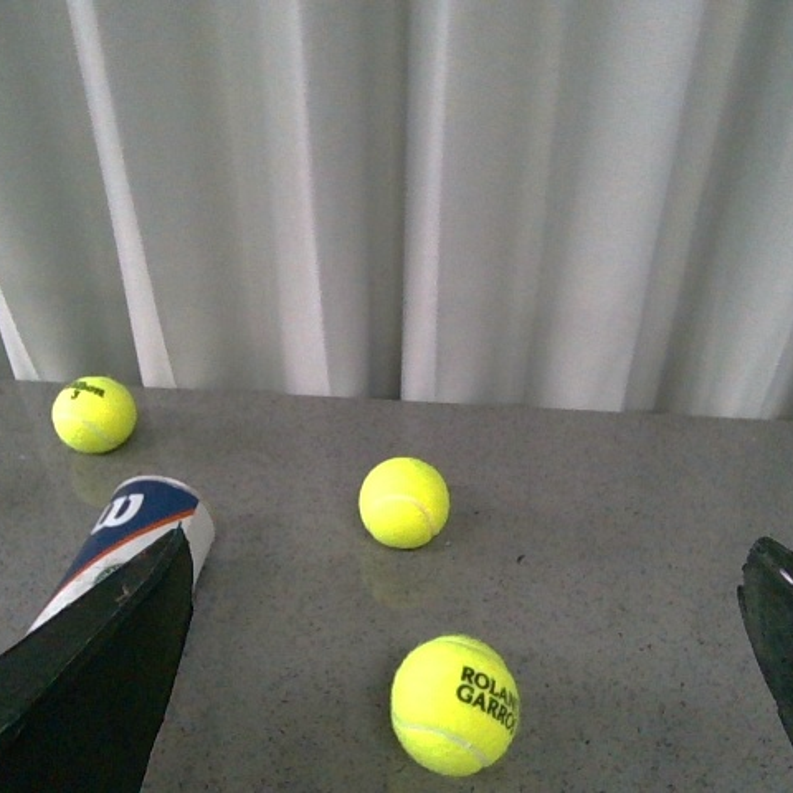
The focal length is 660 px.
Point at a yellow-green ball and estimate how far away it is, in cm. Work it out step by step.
Location: (455, 694)
Opposite edges: (392, 705), (519, 705)
Apparent span = 519 − 392 = 127 px
Physical span ≈ 6.6 cm
Depth = focal length × physical span / apparent span = 660 × 6.6 / 127 = 34.3 cm
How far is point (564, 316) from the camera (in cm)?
65.0
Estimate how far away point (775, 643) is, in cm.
9.0
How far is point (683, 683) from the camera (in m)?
0.402
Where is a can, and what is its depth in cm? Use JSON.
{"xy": [146, 508], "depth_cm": 42.1}
